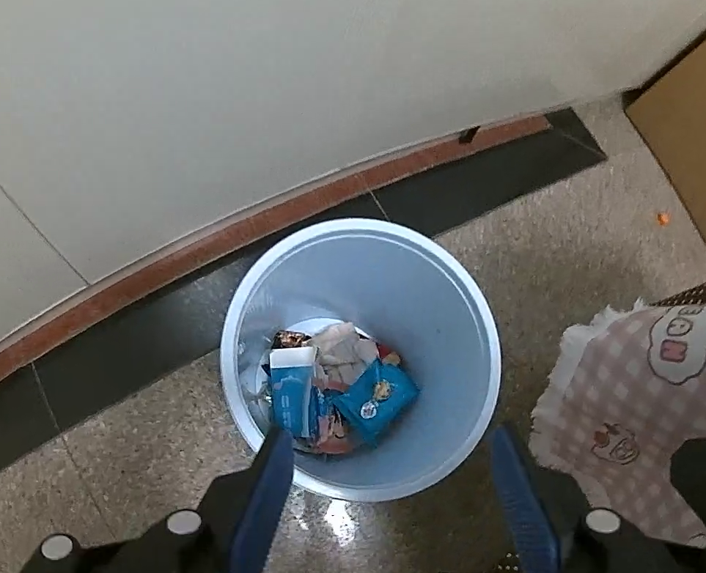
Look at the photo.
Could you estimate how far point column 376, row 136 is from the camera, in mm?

605 mm

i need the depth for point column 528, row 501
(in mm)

82 mm

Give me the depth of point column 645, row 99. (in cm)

92.1 cm

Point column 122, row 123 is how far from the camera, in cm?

31.8 cm

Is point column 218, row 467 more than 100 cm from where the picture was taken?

No

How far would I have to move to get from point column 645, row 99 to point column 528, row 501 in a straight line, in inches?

48.5 in

